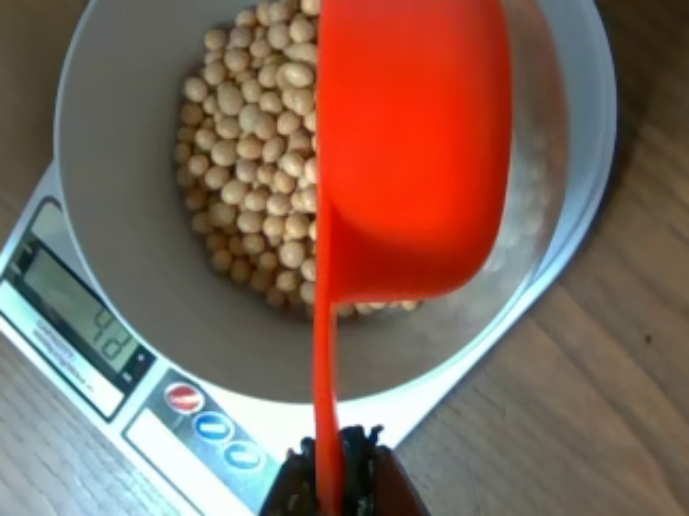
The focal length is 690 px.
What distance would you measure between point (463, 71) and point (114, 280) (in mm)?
107

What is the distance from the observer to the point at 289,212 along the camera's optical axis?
0.624 feet

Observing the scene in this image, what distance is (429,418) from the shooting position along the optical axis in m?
0.238

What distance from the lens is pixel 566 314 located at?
0.224 m

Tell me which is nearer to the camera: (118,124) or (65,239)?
(118,124)

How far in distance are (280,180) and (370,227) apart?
0.093m

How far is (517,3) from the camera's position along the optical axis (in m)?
0.141

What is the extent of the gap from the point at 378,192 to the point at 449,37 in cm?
2.5

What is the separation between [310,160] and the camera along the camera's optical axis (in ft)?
0.616

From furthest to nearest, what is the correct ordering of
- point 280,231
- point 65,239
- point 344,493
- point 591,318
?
point 65,239
point 591,318
point 280,231
point 344,493

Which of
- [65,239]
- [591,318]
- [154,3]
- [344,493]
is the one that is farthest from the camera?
[65,239]

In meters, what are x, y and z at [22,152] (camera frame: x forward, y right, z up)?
(0.267, -0.127, 0.042)

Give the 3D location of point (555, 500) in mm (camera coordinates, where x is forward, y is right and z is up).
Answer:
(231, 70, -80)

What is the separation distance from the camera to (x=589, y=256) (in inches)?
8.66

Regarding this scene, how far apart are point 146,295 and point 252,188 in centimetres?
4.3

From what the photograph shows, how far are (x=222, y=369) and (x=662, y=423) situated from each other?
0.465 feet

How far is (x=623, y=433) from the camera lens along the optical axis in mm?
223

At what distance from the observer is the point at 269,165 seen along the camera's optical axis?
0.191 m

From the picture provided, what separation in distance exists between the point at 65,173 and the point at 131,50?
3.6 cm

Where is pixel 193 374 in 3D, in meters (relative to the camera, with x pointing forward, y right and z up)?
(0.162, -0.036, -0.027)

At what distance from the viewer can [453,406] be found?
236mm

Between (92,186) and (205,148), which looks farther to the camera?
(205,148)

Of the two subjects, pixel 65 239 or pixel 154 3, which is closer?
pixel 154 3
